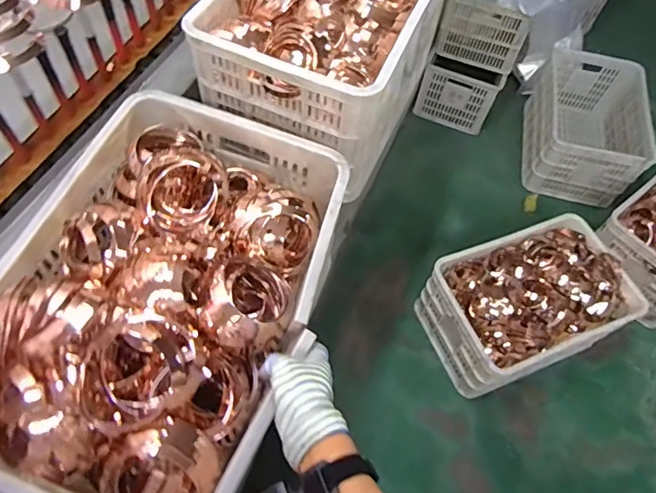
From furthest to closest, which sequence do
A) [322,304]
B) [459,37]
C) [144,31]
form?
[459,37] → [322,304] → [144,31]

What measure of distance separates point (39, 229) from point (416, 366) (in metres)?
1.22

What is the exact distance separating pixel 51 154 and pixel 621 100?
7.076ft

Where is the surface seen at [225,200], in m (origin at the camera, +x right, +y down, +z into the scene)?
(-0.144, -0.066, 0.684)

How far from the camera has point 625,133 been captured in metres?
2.01

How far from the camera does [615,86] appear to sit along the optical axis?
6.867 feet

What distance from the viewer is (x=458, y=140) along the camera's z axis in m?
2.10

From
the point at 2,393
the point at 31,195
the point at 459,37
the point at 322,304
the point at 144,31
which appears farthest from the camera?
the point at 459,37

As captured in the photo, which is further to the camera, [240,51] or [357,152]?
[357,152]

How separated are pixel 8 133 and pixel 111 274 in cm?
34.0

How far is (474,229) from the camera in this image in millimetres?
1860

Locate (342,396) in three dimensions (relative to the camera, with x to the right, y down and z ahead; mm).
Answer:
(41, 436, 1462)

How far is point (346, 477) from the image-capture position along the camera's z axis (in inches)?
17.68

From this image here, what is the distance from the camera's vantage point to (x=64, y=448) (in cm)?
54.4

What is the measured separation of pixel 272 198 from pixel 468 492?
1146 mm

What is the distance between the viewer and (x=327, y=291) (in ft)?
5.31

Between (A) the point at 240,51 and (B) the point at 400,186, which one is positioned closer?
(A) the point at 240,51

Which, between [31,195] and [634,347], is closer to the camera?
[31,195]

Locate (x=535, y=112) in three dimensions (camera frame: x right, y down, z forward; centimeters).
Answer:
(85.3, -55.8, 203.0)

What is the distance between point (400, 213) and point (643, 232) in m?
0.80

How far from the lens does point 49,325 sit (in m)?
0.55

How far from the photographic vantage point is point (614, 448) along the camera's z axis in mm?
1505

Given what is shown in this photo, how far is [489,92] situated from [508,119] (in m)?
0.24
